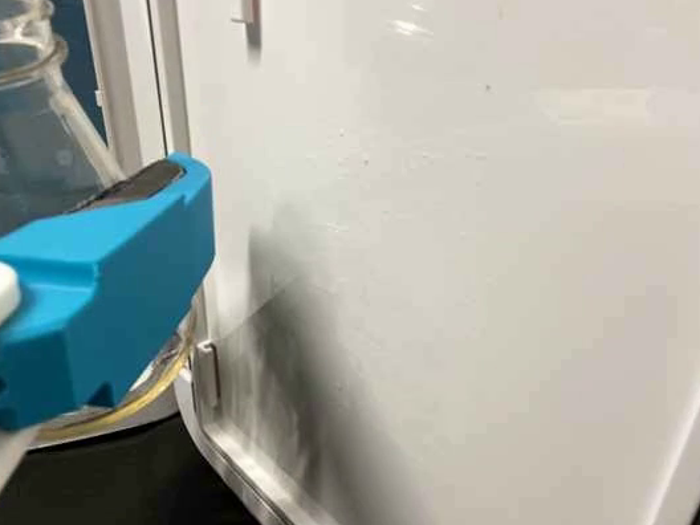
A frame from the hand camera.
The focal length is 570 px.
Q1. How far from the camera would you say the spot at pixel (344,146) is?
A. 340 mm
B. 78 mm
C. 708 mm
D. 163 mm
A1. D.

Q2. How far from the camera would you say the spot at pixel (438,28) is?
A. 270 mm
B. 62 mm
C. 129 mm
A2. C.

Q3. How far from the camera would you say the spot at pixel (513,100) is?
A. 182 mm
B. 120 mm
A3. B.

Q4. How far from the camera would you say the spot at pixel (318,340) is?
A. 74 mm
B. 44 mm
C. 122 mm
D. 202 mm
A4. D.

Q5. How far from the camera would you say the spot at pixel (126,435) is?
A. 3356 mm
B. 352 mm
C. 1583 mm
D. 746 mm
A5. B.

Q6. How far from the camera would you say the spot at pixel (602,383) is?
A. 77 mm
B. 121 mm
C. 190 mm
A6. B.

